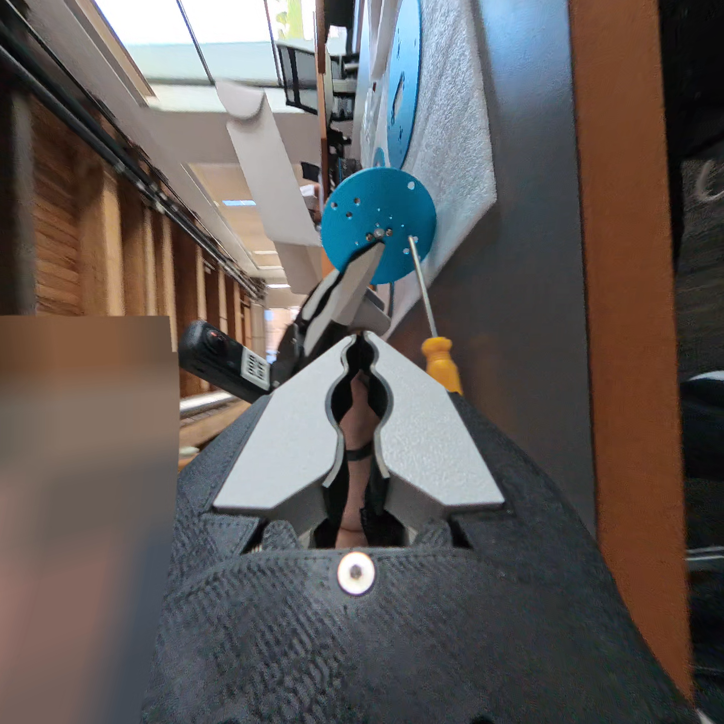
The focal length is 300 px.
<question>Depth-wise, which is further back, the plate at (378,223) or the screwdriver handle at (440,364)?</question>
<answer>the plate</answer>
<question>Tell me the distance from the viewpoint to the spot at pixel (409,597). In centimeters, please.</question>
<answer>4.7 centimeters</answer>
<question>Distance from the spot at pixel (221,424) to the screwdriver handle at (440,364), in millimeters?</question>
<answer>5249 millimeters</answer>
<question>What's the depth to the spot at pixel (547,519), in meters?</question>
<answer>0.062 meters</answer>
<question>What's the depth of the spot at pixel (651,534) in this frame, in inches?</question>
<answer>3.6 inches</answer>
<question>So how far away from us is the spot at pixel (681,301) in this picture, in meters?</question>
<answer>0.661 meters</answer>
